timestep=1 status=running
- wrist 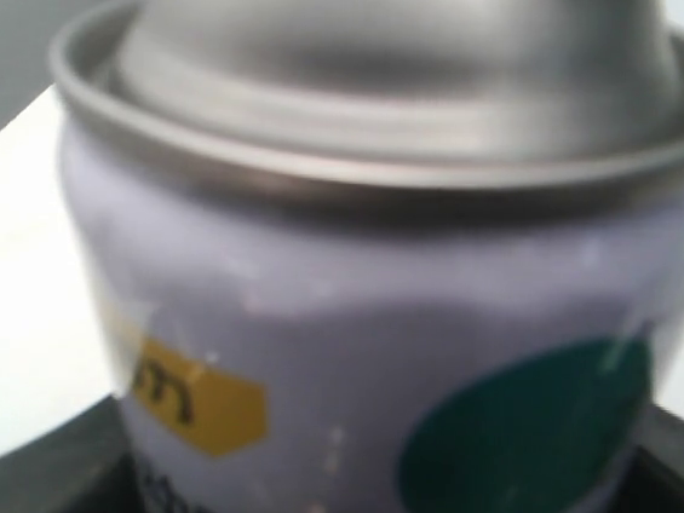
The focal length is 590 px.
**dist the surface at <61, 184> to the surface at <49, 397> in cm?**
12.0 centimetres

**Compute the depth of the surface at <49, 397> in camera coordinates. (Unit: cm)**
28.3 centimetres

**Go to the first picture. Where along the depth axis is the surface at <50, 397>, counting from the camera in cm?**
28.3 centimetres

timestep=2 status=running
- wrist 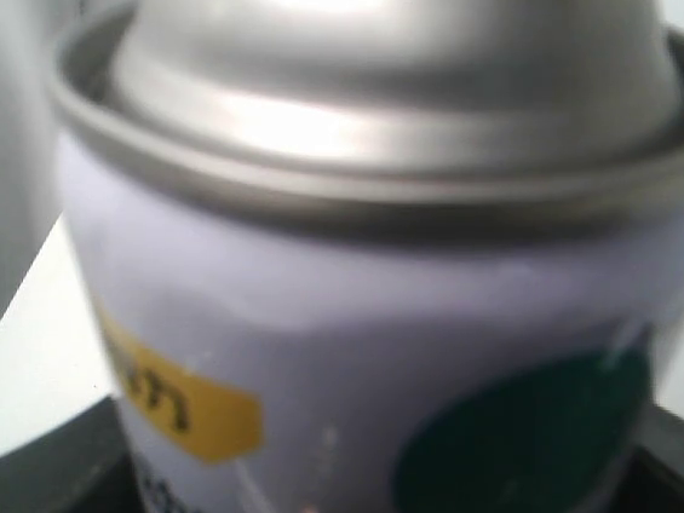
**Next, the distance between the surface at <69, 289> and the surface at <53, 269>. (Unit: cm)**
4.3 centimetres

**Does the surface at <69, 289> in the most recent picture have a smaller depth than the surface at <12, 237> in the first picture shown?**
No

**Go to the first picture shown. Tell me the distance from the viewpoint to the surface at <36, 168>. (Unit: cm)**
37.4 centimetres

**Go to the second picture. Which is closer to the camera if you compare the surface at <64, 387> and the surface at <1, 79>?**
The surface at <64, 387>

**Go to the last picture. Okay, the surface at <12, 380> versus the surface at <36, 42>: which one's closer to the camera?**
The surface at <12, 380>

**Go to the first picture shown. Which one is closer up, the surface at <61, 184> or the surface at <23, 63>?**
The surface at <61, 184>

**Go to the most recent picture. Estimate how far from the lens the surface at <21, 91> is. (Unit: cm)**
62.5 centimetres

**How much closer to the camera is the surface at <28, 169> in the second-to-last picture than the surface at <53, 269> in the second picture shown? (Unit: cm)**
11.1 centimetres

